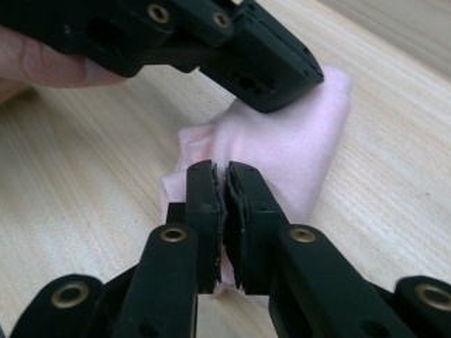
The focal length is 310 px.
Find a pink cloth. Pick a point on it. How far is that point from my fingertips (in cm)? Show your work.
Where the fingertips would meet: at (218, 186), depth ≈ 11.2 cm
Pink cloth: at (282, 141), depth ≈ 9.3 cm
Forward = object depth - fingertip depth = 9.3 - 11.2 = -1.9 cm
Right of the fingertips ≈ 1.8 cm
Down from the fingertips ≈ -1.5 cm
Straight-line distance = √(forward² + right² + down²) = √((-1.9)² + 1.8² + (-1.5)²) = 3.0 cm
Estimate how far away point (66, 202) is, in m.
0.141
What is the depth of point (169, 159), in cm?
14.1
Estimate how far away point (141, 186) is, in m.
0.139
